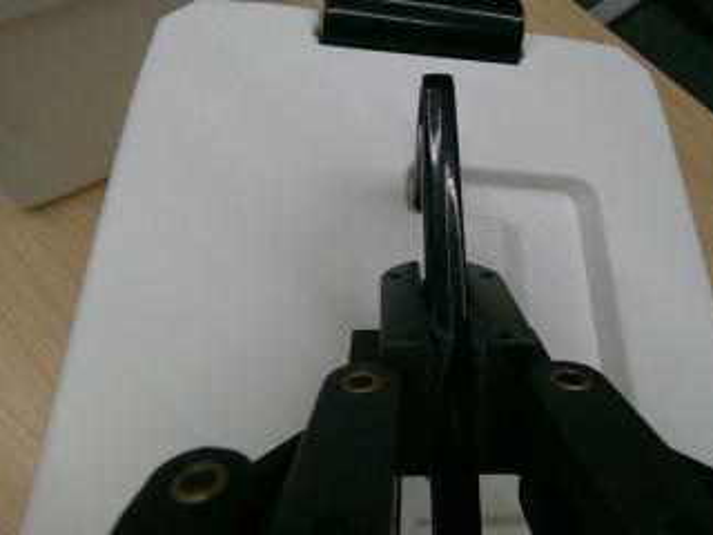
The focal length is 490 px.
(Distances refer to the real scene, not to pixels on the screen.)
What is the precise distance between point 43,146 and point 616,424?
0.266 meters

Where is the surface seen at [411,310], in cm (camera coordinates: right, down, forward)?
(1.0, 0.8, 8.6)

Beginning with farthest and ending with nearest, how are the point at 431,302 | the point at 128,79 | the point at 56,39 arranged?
the point at 128,79, the point at 56,39, the point at 431,302

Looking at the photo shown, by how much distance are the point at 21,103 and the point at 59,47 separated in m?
0.030

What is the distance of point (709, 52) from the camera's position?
4.381 feet

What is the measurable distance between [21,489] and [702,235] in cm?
42.7

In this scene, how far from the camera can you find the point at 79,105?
234 mm

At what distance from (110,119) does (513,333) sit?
0.244 meters

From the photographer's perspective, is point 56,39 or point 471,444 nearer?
point 471,444

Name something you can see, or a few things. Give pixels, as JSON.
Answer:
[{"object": "black latch clip", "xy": [422, 27]}, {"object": "black handle", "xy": [437, 190]}]

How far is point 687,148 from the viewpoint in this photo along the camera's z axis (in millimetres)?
355

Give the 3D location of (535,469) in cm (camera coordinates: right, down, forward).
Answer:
(2.6, 2.9, 6.7)

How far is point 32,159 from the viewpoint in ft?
0.794

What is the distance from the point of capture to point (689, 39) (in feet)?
4.414

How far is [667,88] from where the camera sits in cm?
38.0

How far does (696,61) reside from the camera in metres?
1.315

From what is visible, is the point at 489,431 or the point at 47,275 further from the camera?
the point at 47,275

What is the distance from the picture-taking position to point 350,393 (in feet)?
0.220
